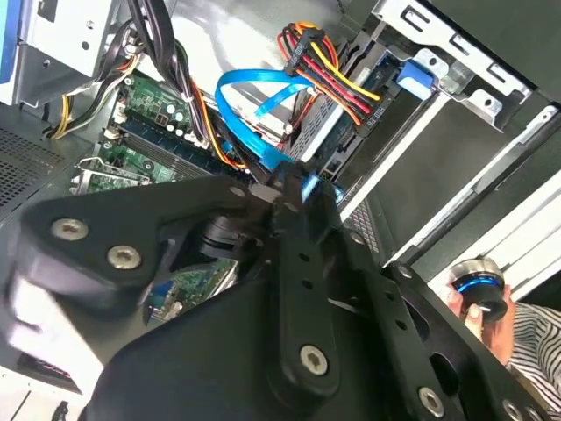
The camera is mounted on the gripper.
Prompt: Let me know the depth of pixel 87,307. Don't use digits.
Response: Seven centimetres.

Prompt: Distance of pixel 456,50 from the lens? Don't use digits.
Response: Fifteen centimetres.

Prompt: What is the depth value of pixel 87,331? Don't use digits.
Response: Six centimetres.

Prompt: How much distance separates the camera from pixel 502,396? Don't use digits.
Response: Eight centimetres.

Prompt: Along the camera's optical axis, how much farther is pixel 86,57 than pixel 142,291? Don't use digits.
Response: Nine centimetres.

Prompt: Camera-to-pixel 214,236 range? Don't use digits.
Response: Ten centimetres.

